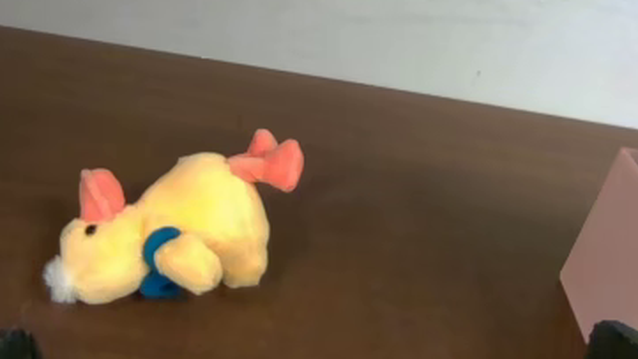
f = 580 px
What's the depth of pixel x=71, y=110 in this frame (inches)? Approximately 19.2 inches.
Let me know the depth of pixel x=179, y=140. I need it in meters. Approximately 0.470 meters.
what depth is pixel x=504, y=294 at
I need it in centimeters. Approximately 36.9 centimeters.
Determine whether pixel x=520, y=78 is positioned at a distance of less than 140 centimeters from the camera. Yes.
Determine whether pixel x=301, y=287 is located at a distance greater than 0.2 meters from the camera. Yes.
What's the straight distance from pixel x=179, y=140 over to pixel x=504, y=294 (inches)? Approximately 10.8 inches.
